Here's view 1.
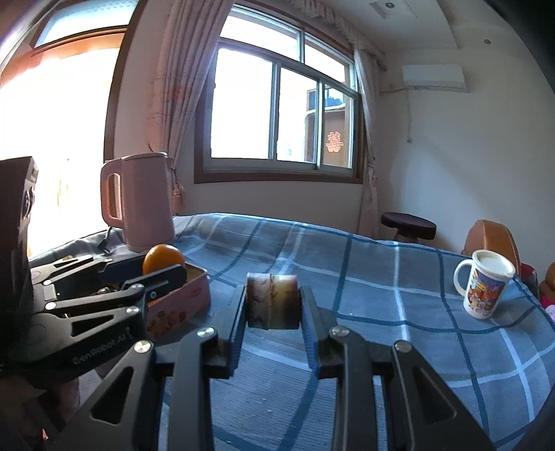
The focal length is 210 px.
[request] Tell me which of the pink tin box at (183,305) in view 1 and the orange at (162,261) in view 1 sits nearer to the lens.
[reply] The orange
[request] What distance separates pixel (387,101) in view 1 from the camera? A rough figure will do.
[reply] About 1.9 m
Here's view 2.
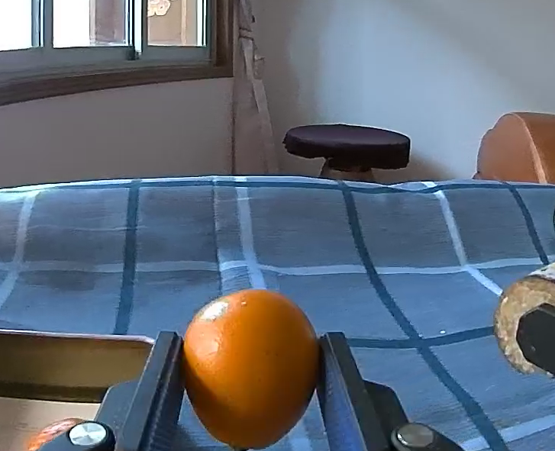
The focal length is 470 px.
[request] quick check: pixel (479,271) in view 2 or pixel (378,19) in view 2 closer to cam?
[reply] Pixel (479,271) in view 2
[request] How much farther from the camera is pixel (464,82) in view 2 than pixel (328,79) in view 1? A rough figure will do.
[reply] 0.7 m
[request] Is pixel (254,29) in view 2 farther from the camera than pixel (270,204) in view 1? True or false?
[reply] True
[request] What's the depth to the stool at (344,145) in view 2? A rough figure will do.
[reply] About 2.1 m
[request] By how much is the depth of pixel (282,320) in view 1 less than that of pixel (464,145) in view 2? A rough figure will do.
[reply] 2.3 m
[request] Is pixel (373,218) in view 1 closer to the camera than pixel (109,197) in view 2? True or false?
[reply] False
